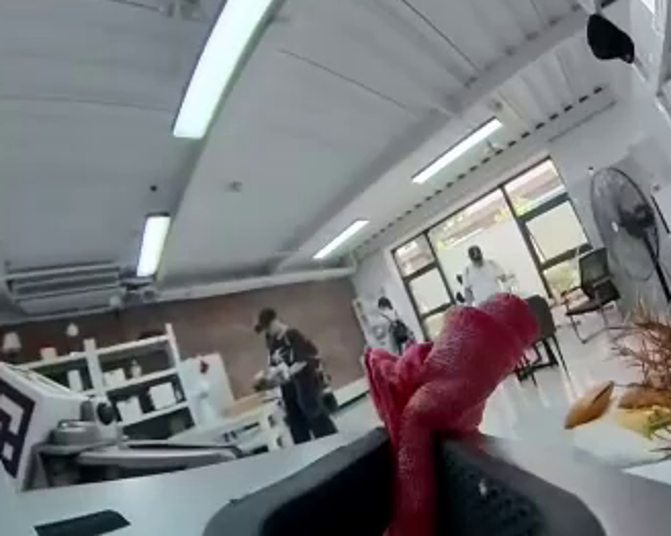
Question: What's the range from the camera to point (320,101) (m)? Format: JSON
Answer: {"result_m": 2.47}

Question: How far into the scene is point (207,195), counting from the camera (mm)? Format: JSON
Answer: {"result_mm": 3188}

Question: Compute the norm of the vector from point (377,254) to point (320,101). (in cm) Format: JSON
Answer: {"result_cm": 333}

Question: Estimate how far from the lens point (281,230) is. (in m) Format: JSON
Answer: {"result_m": 4.50}

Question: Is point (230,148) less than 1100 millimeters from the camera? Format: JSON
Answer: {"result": false}

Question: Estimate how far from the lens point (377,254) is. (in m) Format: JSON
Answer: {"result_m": 5.46}

